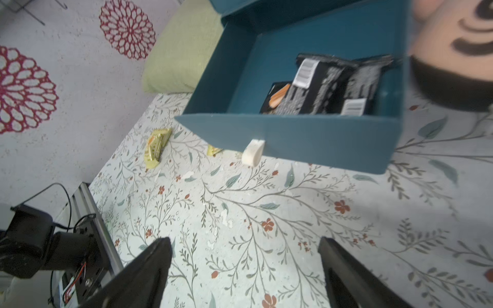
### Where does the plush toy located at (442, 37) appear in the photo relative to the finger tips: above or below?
Above

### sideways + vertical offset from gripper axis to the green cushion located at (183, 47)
Left by 12.5 cm, up by 10.7 cm

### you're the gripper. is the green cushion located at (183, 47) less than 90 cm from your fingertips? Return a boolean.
True

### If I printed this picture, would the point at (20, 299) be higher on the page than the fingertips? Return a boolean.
False

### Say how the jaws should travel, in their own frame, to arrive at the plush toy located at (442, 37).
Right by 16.9 cm, up by 10.3 cm, forward by 11.1 cm

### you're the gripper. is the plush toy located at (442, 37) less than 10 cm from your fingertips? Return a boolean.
False

